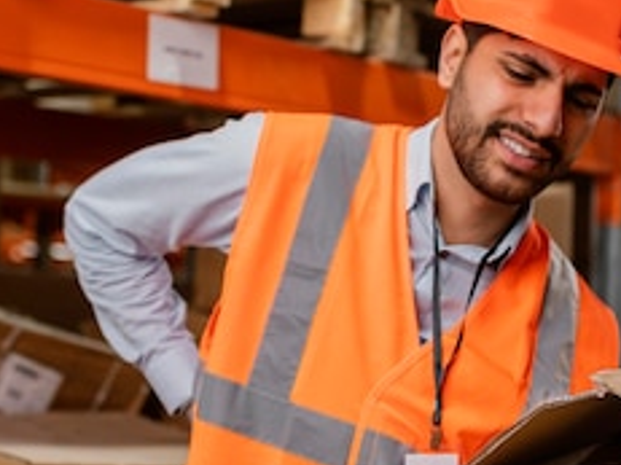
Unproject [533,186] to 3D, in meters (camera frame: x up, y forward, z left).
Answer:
(0.07, 2.32, -0.36)

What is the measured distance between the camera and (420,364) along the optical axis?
220 centimetres

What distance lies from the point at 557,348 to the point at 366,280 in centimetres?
39

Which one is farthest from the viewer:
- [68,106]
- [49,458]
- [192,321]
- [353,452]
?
[68,106]

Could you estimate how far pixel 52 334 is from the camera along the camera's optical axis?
11.3 ft

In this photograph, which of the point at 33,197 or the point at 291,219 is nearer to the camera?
the point at 291,219

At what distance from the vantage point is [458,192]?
7.78 ft

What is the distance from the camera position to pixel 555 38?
7.54ft

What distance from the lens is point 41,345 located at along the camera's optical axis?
3.43 meters

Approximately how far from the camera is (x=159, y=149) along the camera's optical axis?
237 centimetres

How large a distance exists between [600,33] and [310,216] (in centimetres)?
56

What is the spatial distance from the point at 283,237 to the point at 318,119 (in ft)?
0.73

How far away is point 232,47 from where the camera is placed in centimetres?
314

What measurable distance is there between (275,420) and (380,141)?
1.69 feet

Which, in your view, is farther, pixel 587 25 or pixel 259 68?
pixel 259 68

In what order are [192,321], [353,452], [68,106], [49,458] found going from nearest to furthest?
1. [353,452]
2. [49,458]
3. [192,321]
4. [68,106]

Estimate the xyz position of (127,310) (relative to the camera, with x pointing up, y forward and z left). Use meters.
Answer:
(-0.14, 2.47, 0.31)

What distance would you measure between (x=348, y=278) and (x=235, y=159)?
10.7 inches

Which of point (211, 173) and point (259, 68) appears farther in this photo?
point (259, 68)

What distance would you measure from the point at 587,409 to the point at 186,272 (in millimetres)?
3131

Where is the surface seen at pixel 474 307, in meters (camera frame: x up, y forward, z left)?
(-0.12, 2.30, -0.27)

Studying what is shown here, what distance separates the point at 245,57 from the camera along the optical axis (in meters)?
3.16

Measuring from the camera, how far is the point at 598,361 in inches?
97.5
